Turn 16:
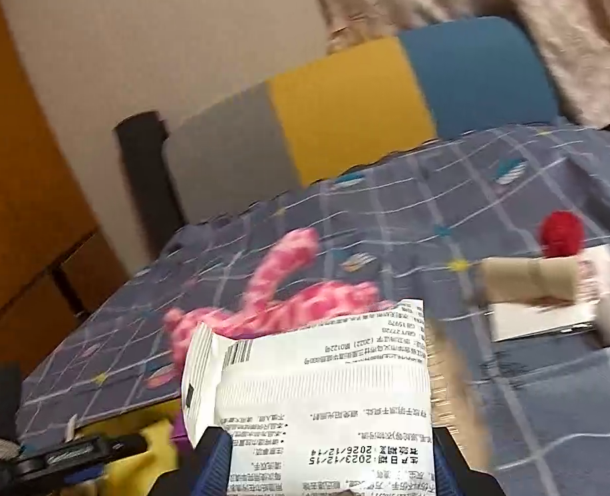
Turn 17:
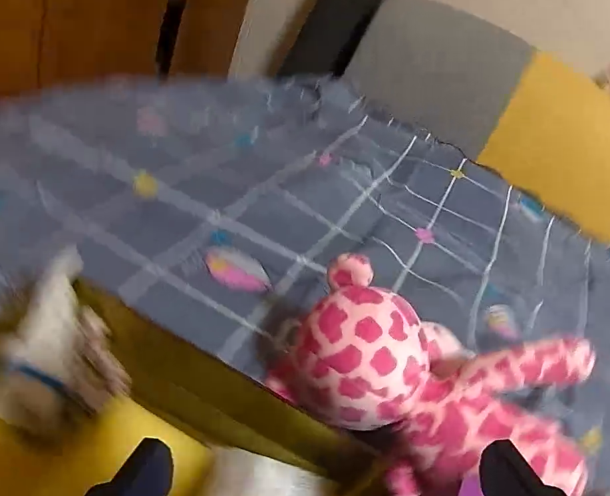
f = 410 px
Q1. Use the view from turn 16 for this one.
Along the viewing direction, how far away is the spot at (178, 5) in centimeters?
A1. 119.1 cm.

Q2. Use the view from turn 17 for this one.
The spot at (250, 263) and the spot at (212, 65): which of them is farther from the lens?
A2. The spot at (212, 65).

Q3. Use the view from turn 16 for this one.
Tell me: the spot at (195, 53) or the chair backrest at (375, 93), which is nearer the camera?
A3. The chair backrest at (375, 93).

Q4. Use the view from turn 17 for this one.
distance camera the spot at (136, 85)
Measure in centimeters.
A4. 70.4 cm.

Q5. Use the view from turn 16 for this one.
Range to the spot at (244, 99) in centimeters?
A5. 113.1 cm.

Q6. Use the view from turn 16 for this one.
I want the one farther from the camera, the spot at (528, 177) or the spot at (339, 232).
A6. The spot at (339, 232).

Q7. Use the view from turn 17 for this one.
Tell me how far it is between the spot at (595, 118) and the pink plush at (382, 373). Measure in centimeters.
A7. 87.2 cm.

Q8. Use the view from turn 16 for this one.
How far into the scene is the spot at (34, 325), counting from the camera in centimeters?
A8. 105.7 cm.

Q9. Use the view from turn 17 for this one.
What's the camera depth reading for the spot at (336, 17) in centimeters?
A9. 97.3 cm.

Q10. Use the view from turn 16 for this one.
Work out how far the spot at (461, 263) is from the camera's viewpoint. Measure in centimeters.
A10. 50.5 cm.

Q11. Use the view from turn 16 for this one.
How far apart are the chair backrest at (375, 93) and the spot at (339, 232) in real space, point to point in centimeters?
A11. 48.3 cm.

